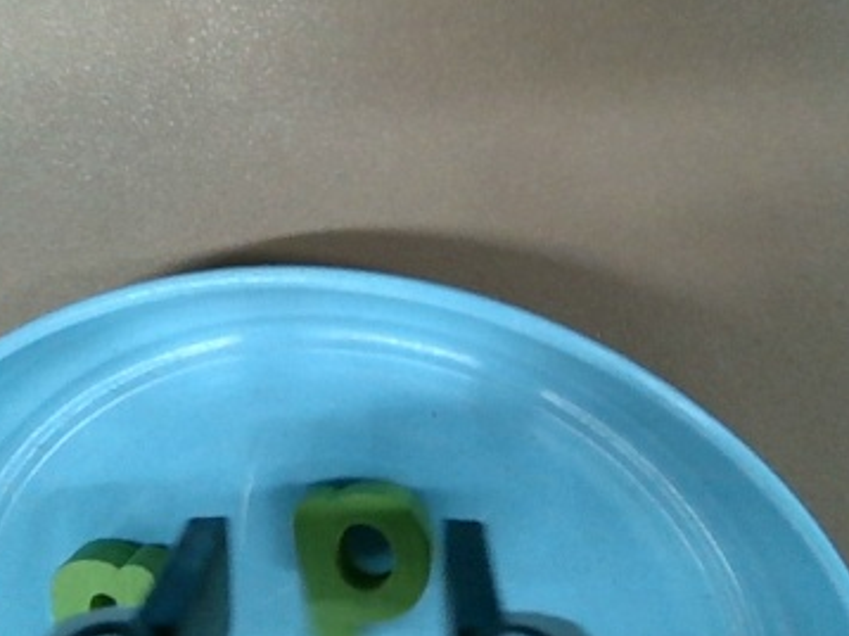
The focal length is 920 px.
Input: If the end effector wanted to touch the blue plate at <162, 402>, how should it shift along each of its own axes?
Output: Left by 3.2 cm / up by 3.5 cm / forward by 0.9 cm.
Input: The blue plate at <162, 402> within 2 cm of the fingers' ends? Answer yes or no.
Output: No.
